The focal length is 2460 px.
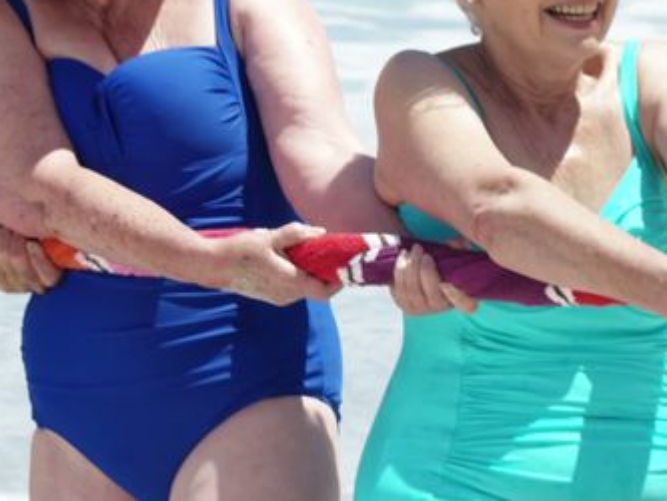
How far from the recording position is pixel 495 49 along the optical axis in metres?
3.58

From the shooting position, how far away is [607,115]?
3556mm

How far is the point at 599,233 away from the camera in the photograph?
10.7ft

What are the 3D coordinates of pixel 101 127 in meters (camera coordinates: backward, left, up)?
(-3.73, 0.35, 0.19)

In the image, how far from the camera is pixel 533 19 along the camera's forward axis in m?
3.48

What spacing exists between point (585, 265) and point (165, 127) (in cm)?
76

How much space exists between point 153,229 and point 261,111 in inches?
11.6

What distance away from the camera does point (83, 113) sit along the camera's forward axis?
374 centimetres

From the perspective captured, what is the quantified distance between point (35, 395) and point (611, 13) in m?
1.08

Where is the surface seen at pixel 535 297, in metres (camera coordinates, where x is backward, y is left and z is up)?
(-3.37, -0.28, -0.06)

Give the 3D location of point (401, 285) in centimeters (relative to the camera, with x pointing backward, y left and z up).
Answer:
(-338, -9, -5)

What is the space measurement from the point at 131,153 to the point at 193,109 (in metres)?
0.12

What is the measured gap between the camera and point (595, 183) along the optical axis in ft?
11.5

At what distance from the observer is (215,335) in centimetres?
370

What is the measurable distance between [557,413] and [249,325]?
52 cm

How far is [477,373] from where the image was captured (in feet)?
11.5

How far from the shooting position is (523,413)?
3456 millimetres
